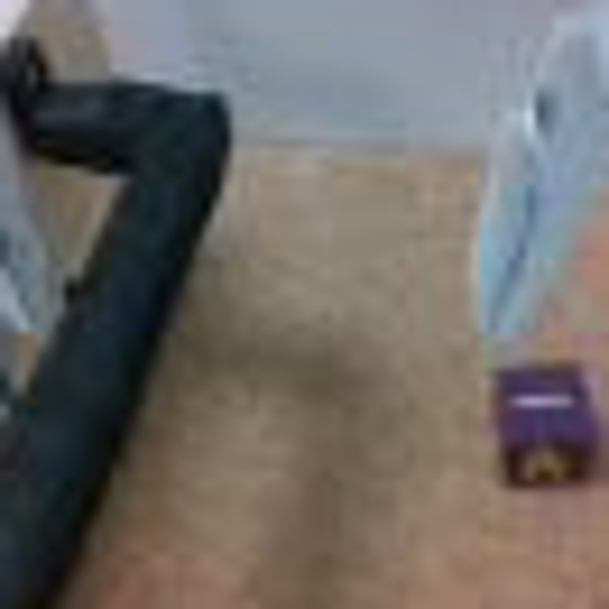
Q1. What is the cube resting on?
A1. The cube is resting on a speckled tan surface.

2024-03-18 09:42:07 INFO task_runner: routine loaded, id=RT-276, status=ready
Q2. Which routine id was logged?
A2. The logged routine id is RT-276.

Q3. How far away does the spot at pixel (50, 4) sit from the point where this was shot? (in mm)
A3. About 365 millimetres.

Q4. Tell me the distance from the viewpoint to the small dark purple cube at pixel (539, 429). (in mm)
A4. About 381 millimetres.

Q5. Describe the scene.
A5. A robot gripper's pale fingers reach in from both sides over a speckled tan surface. A long black bent bar or tube runs down the left, and a purple cube with yellow markings sits on the right. A pale grey wall or panel stands at the back.

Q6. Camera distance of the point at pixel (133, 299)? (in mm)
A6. About 283 millimetres.

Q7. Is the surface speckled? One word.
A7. Yes

